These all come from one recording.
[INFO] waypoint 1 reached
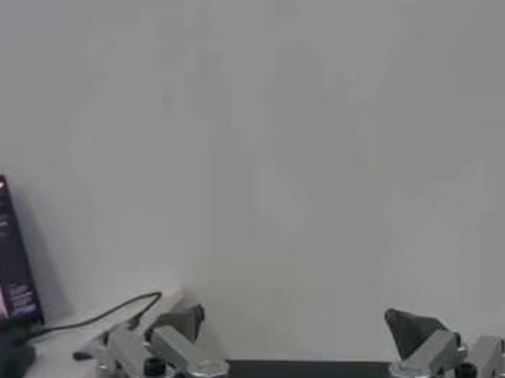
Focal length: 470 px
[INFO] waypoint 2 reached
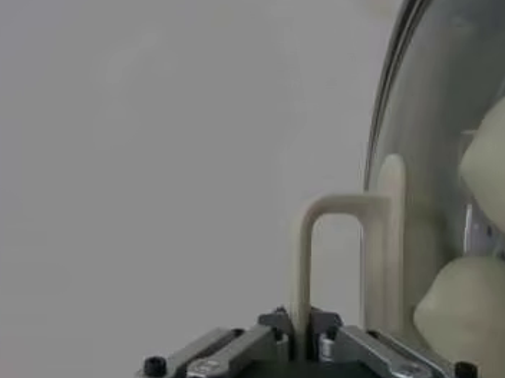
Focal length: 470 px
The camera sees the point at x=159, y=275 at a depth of five hundred thirty-four millimetres.
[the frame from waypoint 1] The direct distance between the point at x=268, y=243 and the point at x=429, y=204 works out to two hundred thirty-nine millimetres.
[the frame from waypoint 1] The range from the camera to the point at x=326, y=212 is six hundred eighty-three millimetres.
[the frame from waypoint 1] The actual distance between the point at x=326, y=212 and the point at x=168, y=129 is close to two hundred sixty-nine millimetres.
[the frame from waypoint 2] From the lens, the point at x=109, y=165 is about five hundred sixty-five millimetres away.
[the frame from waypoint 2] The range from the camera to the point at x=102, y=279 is five hundred thirty-six millimetres.
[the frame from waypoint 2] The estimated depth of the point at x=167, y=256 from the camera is five hundred thirty-eight millimetres.
